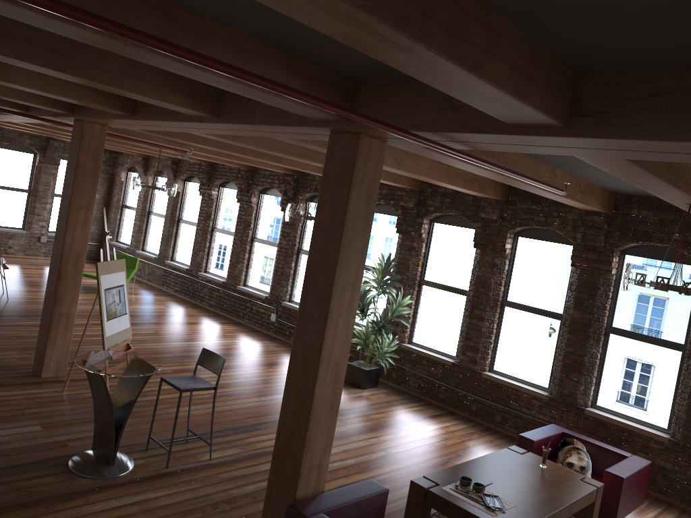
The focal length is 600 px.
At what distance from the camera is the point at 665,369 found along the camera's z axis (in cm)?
704

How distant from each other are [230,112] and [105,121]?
2.57 metres

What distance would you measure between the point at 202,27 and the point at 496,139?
1666mm

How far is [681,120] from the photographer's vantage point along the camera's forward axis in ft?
8.33

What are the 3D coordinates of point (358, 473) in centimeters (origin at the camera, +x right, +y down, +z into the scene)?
(13, 243, 601)

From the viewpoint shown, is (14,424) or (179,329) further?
(179,329)

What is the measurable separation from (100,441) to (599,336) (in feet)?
19.0

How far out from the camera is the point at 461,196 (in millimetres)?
8944

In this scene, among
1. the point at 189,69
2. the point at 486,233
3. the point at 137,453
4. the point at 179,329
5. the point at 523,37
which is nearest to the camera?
the point at 523,37

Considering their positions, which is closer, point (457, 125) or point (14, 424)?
point (457, 125)

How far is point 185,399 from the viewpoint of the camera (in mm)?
7205

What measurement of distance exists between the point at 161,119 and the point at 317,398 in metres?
3.02

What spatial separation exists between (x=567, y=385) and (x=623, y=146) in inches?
218

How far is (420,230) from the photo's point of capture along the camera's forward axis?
939 centimetres

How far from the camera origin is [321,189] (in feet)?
13.6

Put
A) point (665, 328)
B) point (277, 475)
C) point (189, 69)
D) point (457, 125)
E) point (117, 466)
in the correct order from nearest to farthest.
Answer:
1. point (189, 69)
2. point (457, 125)
3. point (277, 475)
4. point (117, 466)
5. point (665, 328)

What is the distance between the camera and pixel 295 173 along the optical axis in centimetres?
1137

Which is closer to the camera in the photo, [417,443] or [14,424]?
[14,424]

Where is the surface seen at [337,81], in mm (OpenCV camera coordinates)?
(-53, -941, 3744)

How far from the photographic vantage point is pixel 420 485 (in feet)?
15.3

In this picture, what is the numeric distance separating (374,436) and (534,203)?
3.74 metres

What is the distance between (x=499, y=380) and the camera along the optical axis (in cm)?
826

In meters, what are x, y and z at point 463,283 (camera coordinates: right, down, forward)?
(1.79, 0.79, 9.02)
